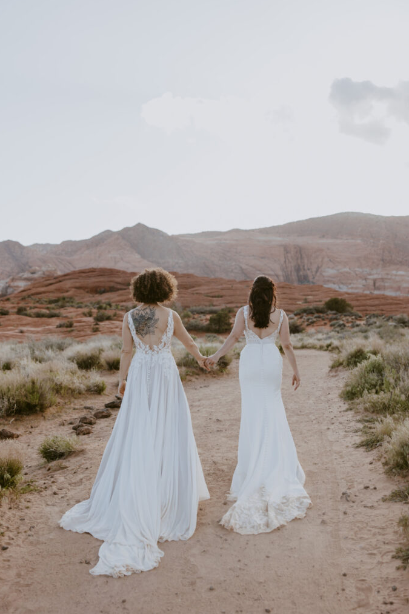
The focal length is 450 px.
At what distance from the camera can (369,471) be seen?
4799 mm

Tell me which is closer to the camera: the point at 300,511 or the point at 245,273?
the point at 300,511

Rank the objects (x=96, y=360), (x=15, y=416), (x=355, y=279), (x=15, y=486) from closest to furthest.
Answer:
(x=15, y=486)
(x=15, y=416)
(x=96, y=360)
(x=355, y=279)

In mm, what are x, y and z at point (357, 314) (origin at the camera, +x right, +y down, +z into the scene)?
(10570, 501, 30703)

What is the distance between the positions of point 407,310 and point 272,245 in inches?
1856

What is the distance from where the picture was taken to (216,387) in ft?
33.5

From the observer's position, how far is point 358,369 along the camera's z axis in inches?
343

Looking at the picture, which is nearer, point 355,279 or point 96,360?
point 96,360

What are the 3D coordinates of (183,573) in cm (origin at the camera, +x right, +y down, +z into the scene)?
(-15, 192, 321)

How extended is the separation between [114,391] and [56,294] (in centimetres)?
4011

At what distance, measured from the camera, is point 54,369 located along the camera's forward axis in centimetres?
977

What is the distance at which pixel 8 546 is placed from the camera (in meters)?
3.68

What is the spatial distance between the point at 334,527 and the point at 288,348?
1630 millimetres

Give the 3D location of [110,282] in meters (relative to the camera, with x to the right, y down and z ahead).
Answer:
(-10.89, -2.88, 51.60)

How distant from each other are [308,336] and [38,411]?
16.3 metres

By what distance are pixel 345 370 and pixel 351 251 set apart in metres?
67.0

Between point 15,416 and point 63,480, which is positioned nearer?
point 63,480

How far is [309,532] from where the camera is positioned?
3.70 meters

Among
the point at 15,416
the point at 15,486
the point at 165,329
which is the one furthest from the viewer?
the point at 15,416

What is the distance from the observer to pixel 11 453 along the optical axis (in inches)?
191

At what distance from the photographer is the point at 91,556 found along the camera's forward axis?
11.4 ft

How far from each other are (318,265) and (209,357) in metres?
68.6

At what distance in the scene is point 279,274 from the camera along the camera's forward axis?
231 ft
